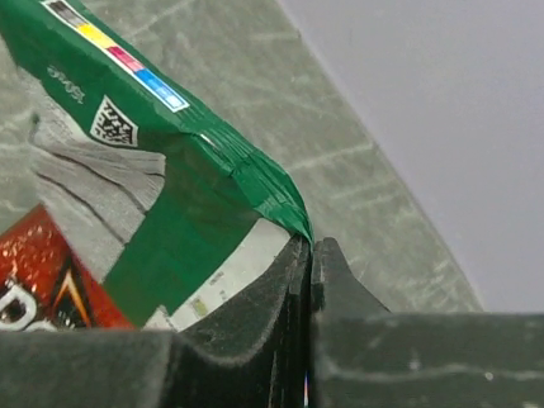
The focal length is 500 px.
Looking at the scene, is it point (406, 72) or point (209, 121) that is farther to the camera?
point (406, 72)

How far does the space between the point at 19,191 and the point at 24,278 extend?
7.4 cm

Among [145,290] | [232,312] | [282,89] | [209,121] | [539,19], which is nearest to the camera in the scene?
[232,312]

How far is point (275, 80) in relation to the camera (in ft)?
1.735

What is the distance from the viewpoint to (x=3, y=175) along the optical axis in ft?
1.315

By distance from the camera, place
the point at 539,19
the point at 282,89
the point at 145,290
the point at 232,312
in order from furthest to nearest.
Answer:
the point at 282,89 → the point at 539,19 → the point at 145,290 → the point at 232,312

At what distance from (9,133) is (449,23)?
1.220 ft

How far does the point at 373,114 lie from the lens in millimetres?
545

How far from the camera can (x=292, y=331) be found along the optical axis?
0.087 metres

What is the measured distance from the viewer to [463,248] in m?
0.547

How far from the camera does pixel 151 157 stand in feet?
0.527

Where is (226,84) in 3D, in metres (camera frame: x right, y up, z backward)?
(-0.045, 0.120, -0.503)

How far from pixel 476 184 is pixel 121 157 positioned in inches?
16.07

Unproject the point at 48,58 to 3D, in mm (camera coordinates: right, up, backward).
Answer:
(-70, 46, -165)

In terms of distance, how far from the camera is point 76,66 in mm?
161

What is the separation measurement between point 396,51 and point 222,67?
0.174m

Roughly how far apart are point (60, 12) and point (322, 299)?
130 millimetres

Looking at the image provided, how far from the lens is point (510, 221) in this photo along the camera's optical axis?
1.563 ft

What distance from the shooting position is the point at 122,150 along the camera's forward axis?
0.542 feet

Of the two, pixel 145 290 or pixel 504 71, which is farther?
pixel 504 71

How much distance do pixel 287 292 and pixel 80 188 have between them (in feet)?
0.374

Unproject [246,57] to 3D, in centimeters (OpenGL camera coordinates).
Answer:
(-2.6, 15.3, -52.1)

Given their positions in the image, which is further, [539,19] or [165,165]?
[539,19]
